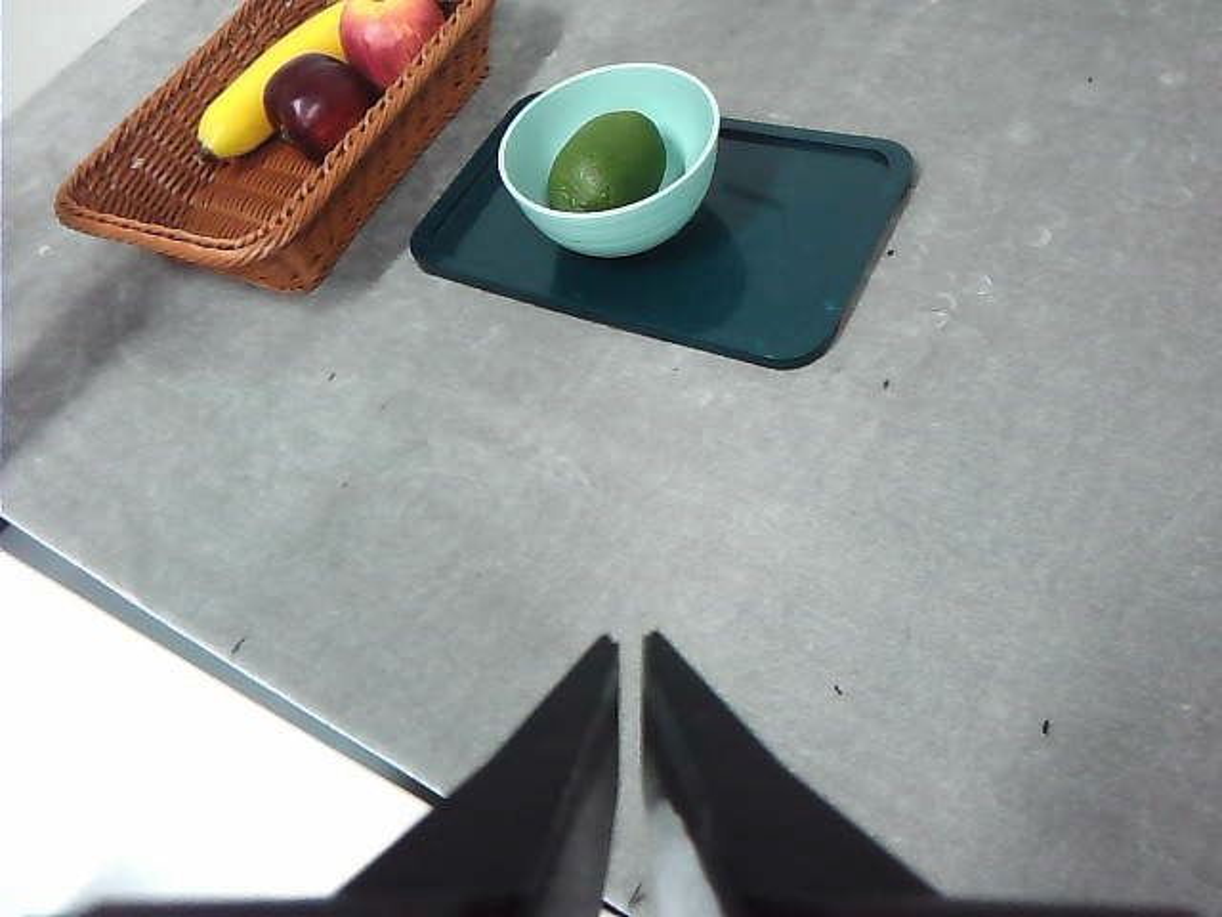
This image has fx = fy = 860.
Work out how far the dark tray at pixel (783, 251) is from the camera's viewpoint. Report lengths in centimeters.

46.4 cm

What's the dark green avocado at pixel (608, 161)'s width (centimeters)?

5.9 cm

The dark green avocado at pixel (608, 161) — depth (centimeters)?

44.6 cm

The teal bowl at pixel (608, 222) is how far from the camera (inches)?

16.9 in

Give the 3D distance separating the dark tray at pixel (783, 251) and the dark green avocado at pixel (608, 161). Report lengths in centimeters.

10.5 cm

